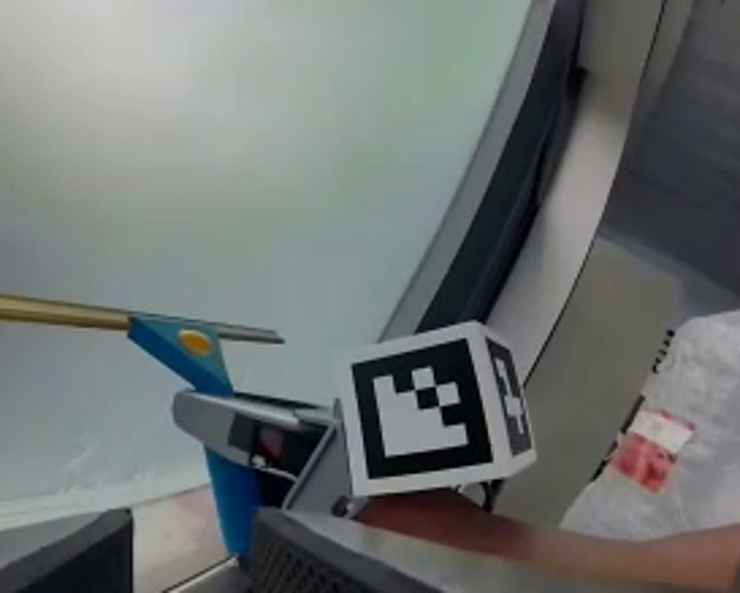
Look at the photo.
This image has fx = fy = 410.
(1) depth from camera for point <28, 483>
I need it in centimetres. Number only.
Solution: 21.5
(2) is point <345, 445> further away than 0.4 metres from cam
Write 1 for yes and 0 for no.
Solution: 0
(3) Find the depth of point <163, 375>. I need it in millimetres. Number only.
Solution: 313
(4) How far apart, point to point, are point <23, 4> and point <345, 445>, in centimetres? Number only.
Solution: 24.7
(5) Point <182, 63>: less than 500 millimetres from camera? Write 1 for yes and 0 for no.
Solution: 1
